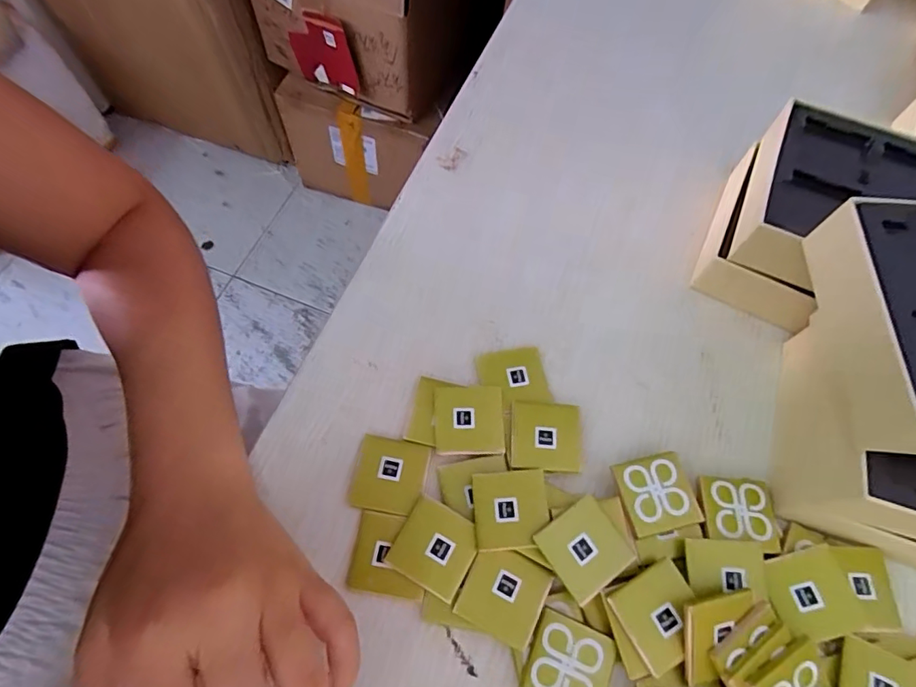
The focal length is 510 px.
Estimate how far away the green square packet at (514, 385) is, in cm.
28.3
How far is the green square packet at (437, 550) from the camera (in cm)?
24.5
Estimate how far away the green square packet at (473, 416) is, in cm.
27.1
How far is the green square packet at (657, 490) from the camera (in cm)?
25.5
